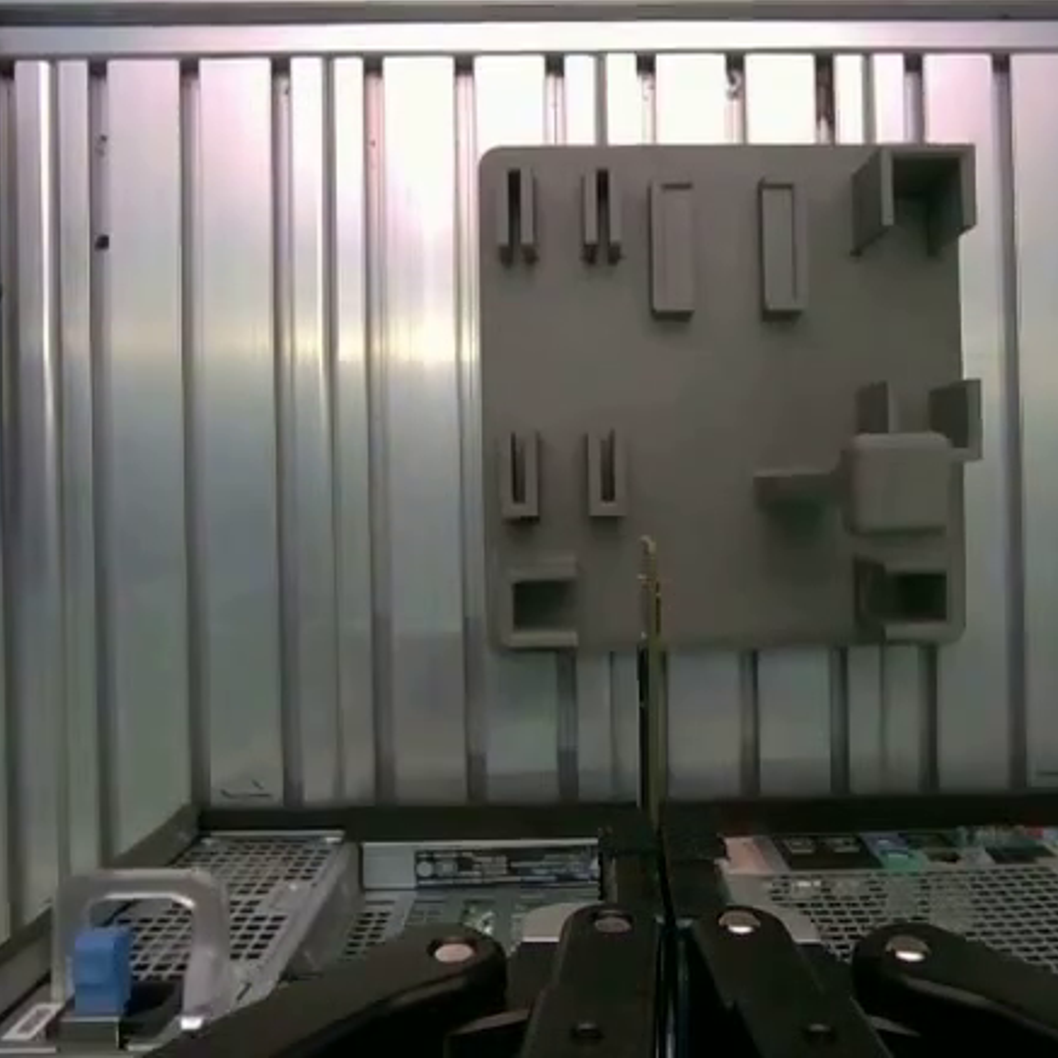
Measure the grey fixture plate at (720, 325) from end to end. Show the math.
Actual span ≈ 21.4 cm
Edge pixels: (727, 149), (730, 646)
Span in the image = √((730 − 727)² + (646 − 149)²) = 497 px
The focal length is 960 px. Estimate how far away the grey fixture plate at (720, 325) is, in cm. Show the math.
Distance from the camera = focal length × actual span / span in the image = 960 × 21.4 / 497 = 41.3 cm
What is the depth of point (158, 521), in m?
0.413
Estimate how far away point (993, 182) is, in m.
0.424
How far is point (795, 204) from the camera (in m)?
0.402
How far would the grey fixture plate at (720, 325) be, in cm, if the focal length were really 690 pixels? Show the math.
Distance from the camera = focal length × actual span / span in the image = 690 × 21.4 / 497 = 29.7 cm
